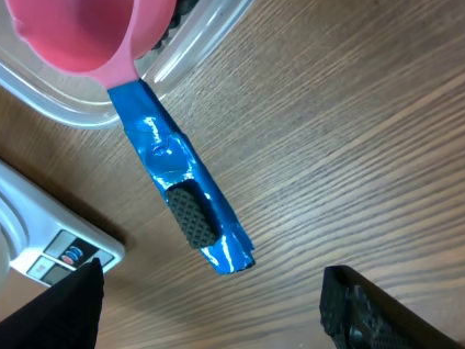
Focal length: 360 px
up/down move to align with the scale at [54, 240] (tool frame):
Down by 145 mm.
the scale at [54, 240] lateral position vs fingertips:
Left by 156 mm.
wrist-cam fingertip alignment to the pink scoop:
Left by 56 mm, up by 66 mm.
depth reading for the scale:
334 mm.
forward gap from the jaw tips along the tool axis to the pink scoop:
95 mm.
